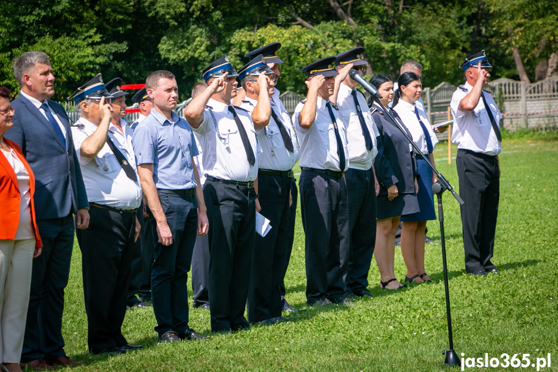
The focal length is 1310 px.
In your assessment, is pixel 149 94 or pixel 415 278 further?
pixel 415 278

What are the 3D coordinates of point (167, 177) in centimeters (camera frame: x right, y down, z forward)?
(-97, -7, 1142)

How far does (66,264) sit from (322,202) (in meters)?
4.26

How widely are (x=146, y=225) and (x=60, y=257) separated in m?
5.56

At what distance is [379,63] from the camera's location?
226 ft

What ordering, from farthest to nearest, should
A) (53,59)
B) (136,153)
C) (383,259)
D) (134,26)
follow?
(134,26) > (53,59) > (383,259) > (136,153)

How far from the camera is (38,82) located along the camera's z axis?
1015 cm

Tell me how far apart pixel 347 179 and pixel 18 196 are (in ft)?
21.8

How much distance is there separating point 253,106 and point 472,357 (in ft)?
13.3

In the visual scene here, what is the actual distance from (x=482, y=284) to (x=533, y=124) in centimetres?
4766

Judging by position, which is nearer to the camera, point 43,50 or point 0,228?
point 0,228

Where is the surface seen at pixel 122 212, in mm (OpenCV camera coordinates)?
(-1310, 222, 10984)

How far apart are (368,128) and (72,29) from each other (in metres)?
48.2

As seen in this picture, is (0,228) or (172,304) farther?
(172,304)

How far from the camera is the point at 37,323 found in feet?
33.6

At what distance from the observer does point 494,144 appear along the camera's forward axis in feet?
54.7

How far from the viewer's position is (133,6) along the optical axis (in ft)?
221

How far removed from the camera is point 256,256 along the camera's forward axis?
43.0 feet

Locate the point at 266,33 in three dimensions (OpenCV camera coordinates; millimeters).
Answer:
(-581, -7219, 62094)

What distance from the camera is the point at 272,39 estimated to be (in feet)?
202

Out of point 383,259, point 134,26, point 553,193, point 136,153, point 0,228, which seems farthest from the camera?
point 134,26

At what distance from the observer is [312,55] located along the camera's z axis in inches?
2491

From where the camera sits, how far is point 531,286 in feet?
48.3
